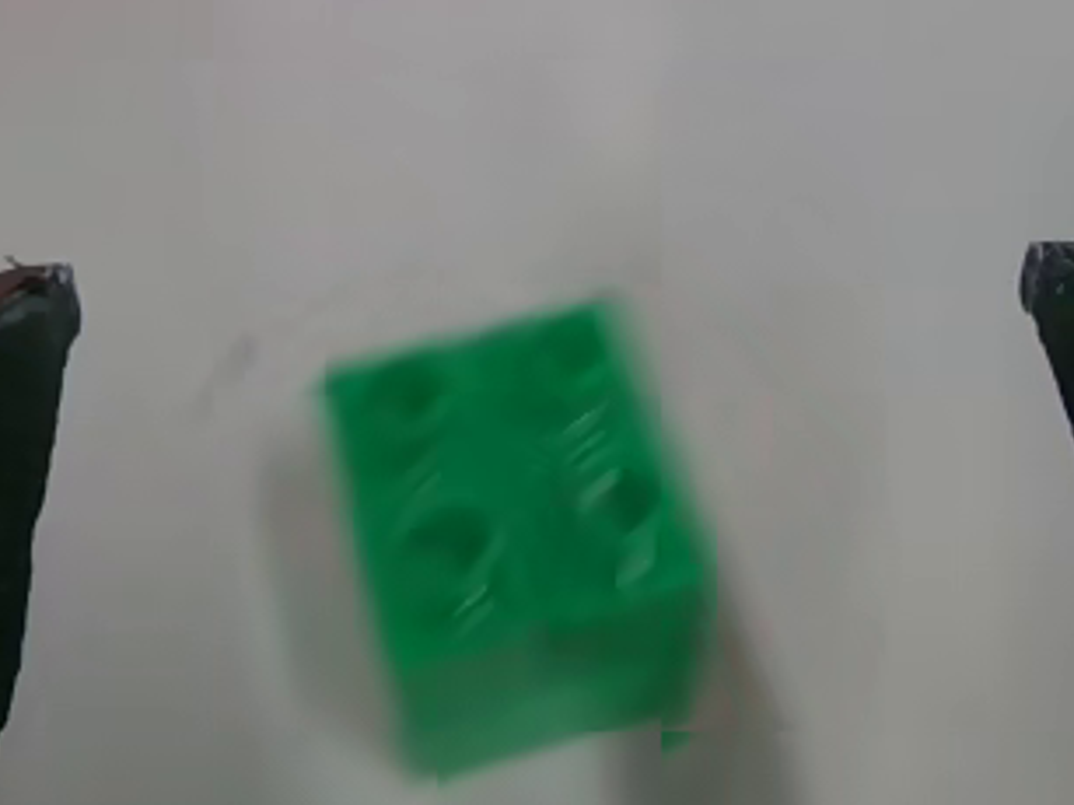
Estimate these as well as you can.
* **object width the green cube:** 3 cm
* **viewer distance to the green cube:** 14 cm
